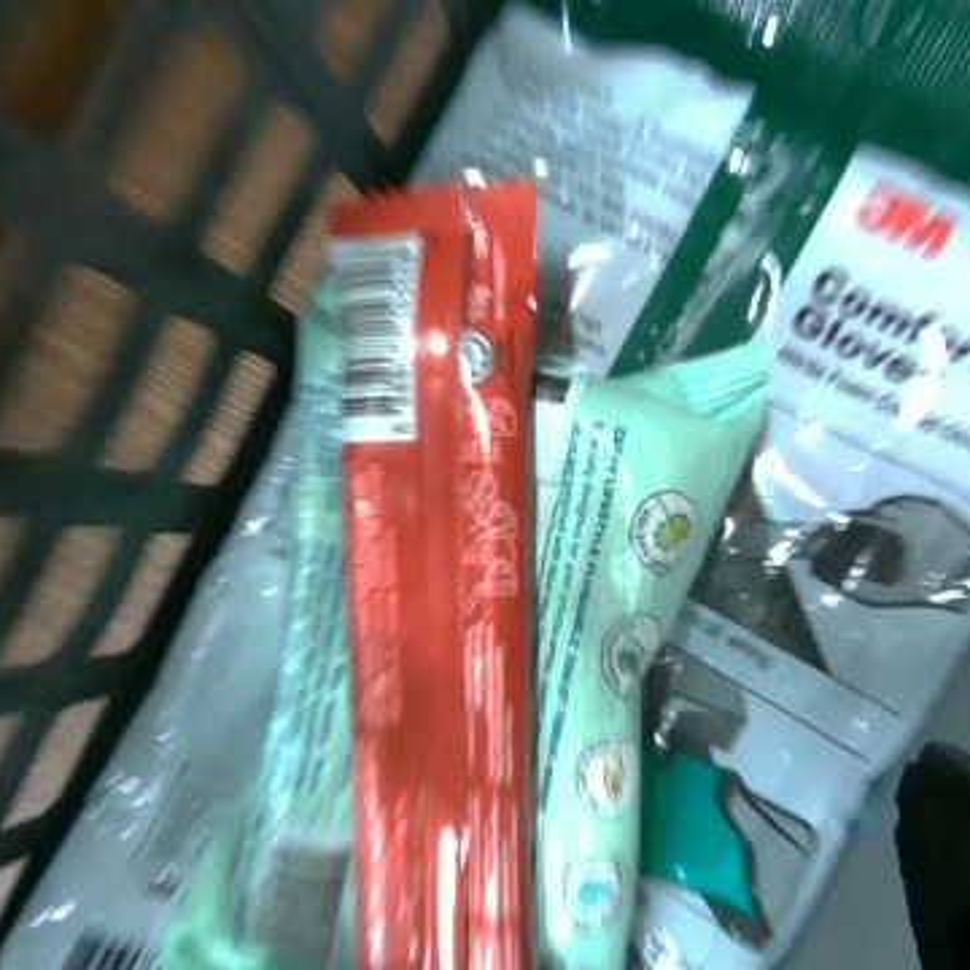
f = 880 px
Q1. Find x, y, z, in metres, such that the green package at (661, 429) is at the fingertip point plus (x, y, z) along the camera axes x right, y up, z backward.
A1. (0.035, 0.043, -0.047)

